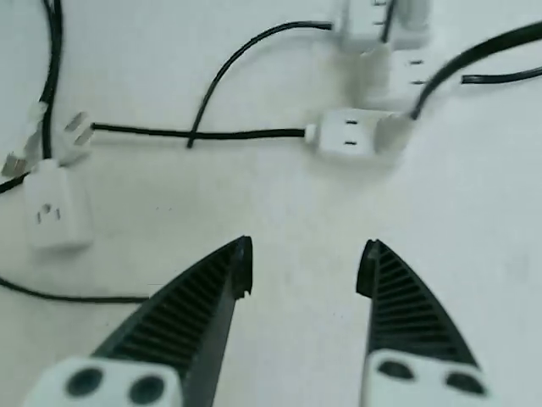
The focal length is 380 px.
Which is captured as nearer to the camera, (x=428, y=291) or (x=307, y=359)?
(x=428, y=291)

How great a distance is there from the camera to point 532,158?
0.709 feet

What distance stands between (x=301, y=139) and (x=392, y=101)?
5.6 cm

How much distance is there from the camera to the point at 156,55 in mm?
252

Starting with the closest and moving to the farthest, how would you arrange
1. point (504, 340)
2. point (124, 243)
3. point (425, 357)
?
point (425, 357) → point (504, 340) → point (124, 243)

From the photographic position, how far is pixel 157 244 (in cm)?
23.9

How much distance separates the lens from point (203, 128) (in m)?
0.24

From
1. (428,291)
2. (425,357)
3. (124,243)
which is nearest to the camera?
(425,357)

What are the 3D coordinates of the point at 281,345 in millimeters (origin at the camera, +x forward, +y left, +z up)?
(225, -9, -85)

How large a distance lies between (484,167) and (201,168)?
165 millimetres

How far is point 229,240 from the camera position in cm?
23.3

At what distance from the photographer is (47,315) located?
245 mm

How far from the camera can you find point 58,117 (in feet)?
0.84

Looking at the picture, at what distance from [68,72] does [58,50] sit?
0.051 ft

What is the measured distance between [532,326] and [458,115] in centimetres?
12.2

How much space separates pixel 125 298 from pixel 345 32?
0.695ft

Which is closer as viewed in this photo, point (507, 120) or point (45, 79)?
point (507, 120)

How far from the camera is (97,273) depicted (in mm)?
243

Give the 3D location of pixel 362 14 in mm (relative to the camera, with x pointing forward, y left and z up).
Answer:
(225, -56, 107)

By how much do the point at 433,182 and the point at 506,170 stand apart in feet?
0.13

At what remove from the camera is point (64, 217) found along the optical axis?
234 mm

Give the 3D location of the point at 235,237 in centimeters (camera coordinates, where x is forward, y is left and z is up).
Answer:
(23.3, 1.9, -2.4)

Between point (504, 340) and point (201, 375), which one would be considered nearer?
point (201, 375)
